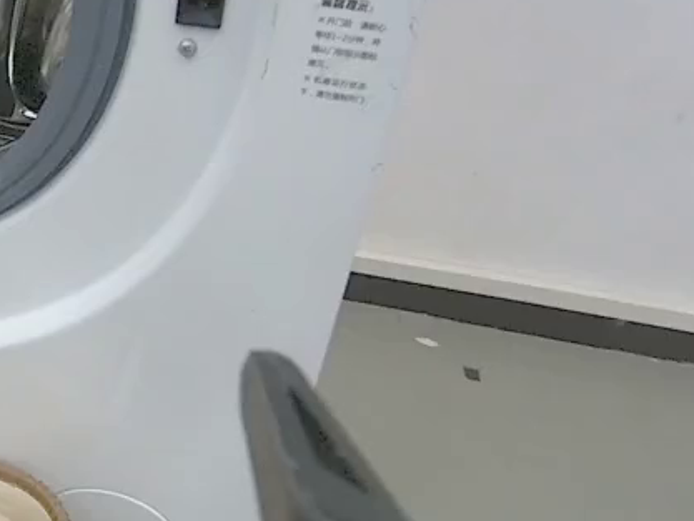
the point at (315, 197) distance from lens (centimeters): 43.4
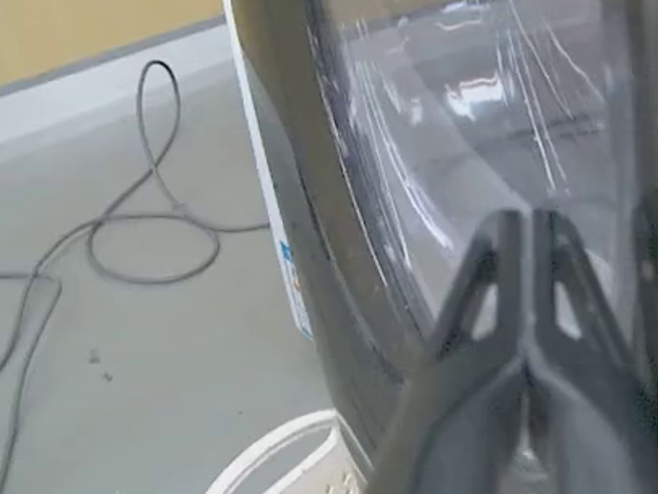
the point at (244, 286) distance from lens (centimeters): 87.1
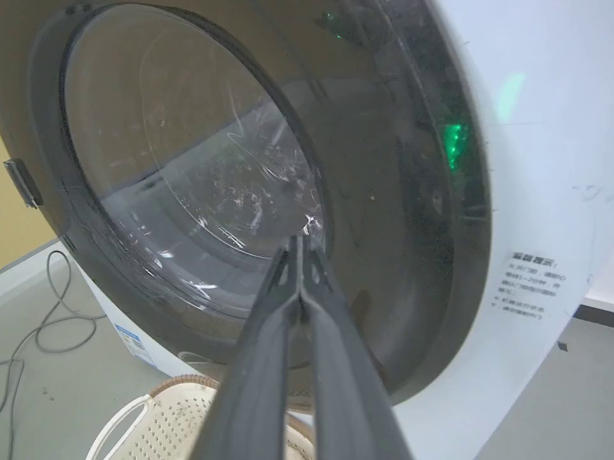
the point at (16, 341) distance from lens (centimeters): 73.6
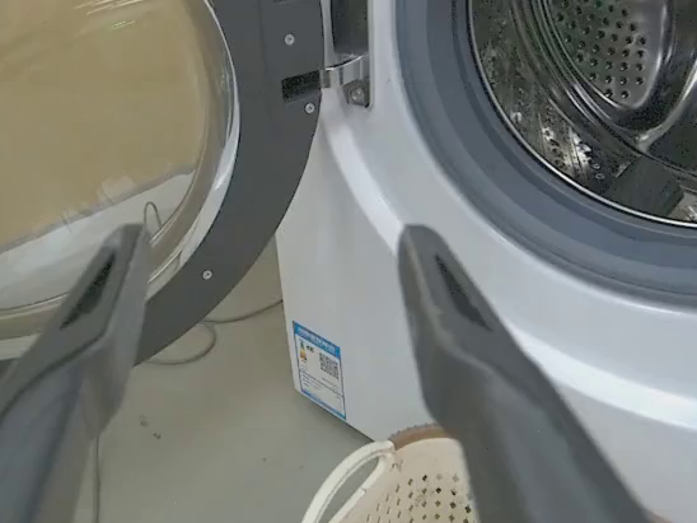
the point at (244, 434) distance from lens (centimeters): 75.5
